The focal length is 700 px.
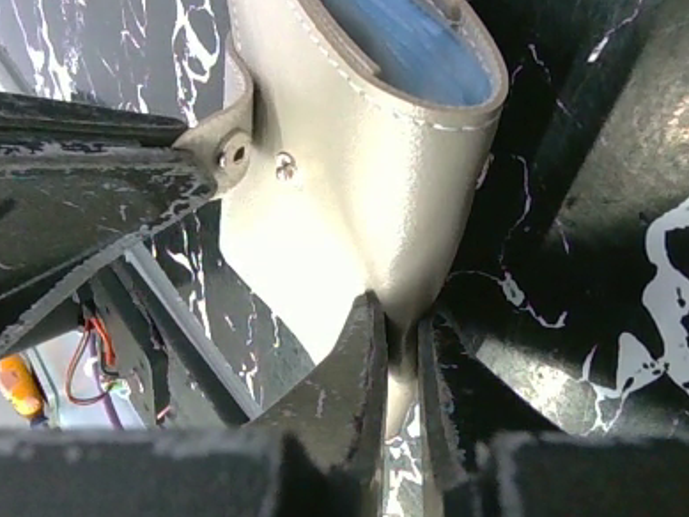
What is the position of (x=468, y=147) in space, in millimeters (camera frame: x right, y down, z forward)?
(17, -15, 95)

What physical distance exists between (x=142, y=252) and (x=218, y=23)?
165 millimetres

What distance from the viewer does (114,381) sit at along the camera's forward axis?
435 mm

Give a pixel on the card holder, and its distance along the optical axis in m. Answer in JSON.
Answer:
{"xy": [356, 131], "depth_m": 0.107}

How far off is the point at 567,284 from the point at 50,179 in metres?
0.091

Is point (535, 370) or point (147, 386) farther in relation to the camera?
point (147, 386)

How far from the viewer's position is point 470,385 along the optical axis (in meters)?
0.095

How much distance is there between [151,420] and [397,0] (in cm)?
34.3

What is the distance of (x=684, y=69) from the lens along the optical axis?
0.288 ft

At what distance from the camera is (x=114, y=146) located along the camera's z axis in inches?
5.07

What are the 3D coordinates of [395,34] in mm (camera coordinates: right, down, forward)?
(8, -35, 106)

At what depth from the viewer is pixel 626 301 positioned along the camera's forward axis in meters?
0.110

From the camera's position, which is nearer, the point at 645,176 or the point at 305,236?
the point at 645,176

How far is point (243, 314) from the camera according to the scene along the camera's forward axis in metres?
0.254

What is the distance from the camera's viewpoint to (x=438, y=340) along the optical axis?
0.115 meters

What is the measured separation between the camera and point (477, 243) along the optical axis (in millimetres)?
136

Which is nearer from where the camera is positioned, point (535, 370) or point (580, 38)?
point (580, 38)

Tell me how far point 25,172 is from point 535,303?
0.092m
